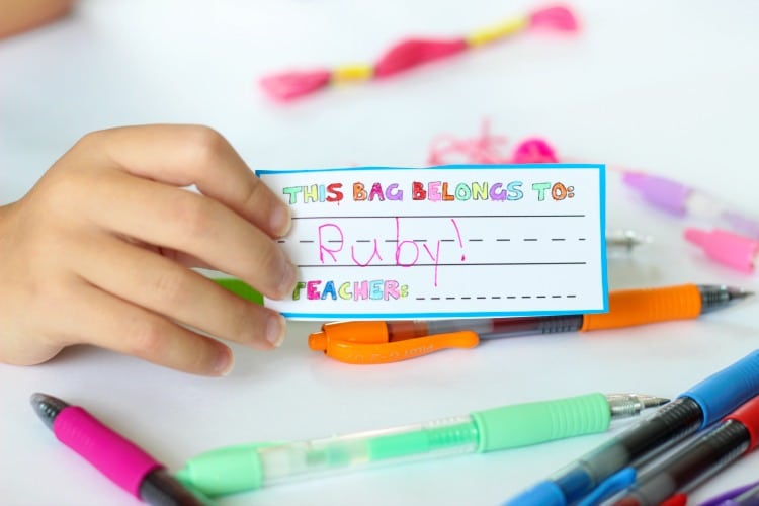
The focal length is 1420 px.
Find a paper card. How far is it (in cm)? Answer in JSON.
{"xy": [443, 240], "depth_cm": 40.8}
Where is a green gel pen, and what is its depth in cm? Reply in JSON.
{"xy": [411, 442], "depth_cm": 37.5}
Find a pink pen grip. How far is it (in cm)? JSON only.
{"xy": [104, 448], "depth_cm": 37.2}
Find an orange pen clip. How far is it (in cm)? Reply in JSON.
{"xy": [382, 344], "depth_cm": 41.8}
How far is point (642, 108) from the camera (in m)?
0.57
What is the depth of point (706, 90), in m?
0.58
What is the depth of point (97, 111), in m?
0.54
